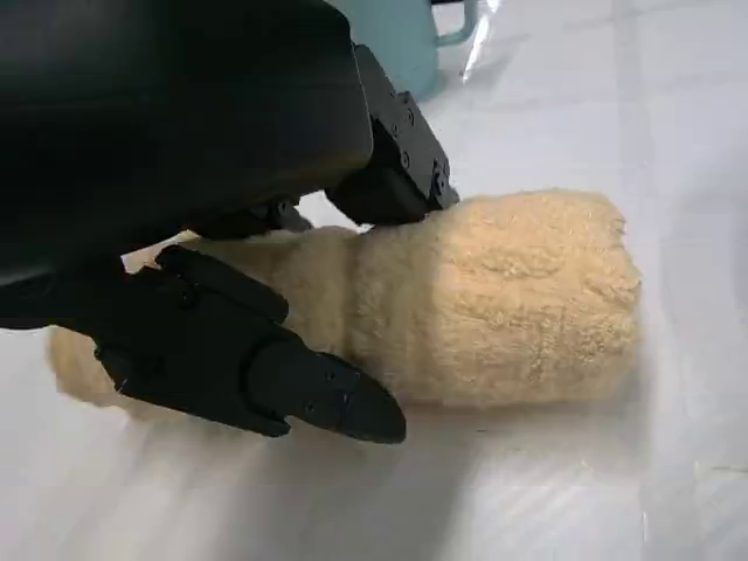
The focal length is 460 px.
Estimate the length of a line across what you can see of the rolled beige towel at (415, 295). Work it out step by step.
Real size ≈ 5.1 cm
Endpoints: (408, 224), (427, 402)
Size in the image = √((427 - 408)² + (402 - 224)²) = 179 px
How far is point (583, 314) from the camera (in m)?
0.114
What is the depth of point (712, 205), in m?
0.170
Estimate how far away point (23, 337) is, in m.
0.276
